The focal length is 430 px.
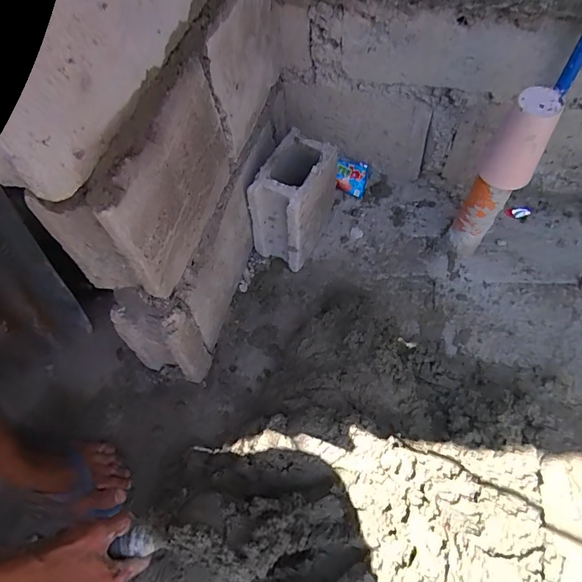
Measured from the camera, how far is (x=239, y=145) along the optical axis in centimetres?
65.2

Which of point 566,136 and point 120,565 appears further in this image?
point 566,136

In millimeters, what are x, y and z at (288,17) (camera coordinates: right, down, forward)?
(-4, -461, 727)

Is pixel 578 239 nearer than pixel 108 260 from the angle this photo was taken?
No

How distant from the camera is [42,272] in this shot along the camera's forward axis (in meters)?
0.684

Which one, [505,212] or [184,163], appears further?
[505,212]

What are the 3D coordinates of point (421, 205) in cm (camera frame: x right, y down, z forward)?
(27.4, -18.0, 90.9)

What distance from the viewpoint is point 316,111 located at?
86.4cm

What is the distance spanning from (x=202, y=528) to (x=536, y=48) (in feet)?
2.688

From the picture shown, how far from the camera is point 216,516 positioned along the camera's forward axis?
52.0 centimetres

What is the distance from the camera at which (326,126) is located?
0.879 m

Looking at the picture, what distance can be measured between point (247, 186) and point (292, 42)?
0.278 meters

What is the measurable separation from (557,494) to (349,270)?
0.486 m

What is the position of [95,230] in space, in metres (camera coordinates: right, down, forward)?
(-0.208, -0.064, 0.459)

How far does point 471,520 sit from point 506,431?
0.138 m

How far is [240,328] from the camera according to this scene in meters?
0.787

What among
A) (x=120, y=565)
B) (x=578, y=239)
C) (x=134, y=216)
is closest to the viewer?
(x=134, y=216)

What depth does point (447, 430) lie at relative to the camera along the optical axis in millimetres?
648

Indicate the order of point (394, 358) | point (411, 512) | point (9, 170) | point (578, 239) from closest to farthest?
point (9, 170), point (411, 512), point (394, 358), point (578, 239)

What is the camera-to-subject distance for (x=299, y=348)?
2.319 feet

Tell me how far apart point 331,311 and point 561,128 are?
51.8 centimetres

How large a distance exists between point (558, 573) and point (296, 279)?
1.962ft

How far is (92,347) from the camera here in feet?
2.577
